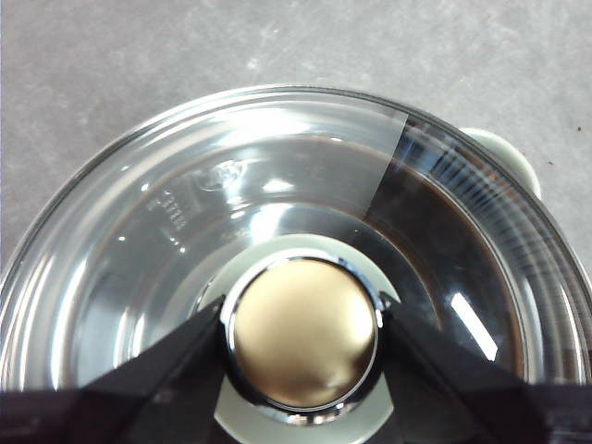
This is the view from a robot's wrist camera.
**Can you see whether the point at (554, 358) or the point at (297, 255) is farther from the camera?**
point at (554, 358)

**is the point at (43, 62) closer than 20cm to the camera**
no

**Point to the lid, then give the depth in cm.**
(186, 240), 21.0cm

